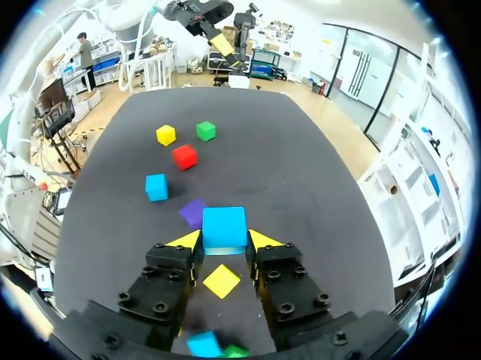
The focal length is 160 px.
Input: Set the gripper width for the green cube @ <206, 129>: how wide is it, in mm?
Output: 42 mm.
Input: Grasp planning: width of the red cube @ <184, 155>, in mm?
Output: 40 mm.
Input: Estimate the distance that separates the blue cube @ <155, 183> and the green cube @ <206, 129>. Report lengths in mm.
Output: 162 mm.
Input: depth check: the purple cube @ <192, 211> vs the green cube @ <206, 129>, which is farther
Output: The green cube.
